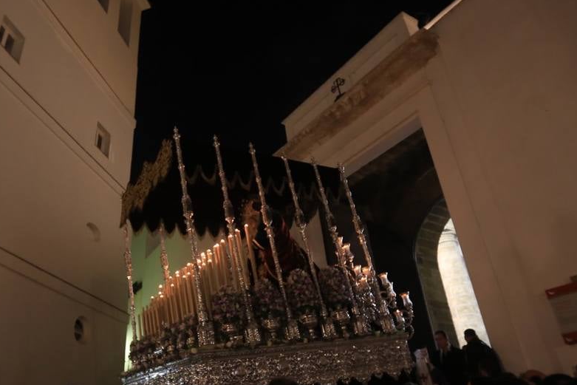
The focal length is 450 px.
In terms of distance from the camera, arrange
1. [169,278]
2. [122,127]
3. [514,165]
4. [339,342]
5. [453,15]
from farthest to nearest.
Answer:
[122,127], [453,15], [514,165], [169,278], [339,342]

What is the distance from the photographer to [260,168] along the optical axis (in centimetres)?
525

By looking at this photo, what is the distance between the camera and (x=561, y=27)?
5.71 metres

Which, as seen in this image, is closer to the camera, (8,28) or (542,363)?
(542,363)

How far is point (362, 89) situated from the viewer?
769 cm

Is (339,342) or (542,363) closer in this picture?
(339,342)

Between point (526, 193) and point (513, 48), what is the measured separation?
1862mm

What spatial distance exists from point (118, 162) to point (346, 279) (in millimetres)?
7625

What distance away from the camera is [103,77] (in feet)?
33.7

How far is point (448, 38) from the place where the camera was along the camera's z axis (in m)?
6.93

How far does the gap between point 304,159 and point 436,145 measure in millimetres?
2641

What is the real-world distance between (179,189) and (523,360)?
13.6 ft

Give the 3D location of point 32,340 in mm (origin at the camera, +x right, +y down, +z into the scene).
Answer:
(-4033, 2335, 6411)

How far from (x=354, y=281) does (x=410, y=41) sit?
4097 millimetres

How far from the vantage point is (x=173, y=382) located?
358 centimetres

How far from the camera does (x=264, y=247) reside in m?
4.72

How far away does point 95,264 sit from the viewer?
8.51 meters

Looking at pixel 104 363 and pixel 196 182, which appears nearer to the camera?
pixel 196 182

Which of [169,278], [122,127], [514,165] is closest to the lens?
[169,278]

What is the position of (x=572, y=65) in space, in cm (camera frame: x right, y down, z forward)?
(303, -139, 549)

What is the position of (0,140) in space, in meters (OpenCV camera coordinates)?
(-4.72, -0.86, 6.63)

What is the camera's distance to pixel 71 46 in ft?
30.3

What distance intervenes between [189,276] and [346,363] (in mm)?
1680
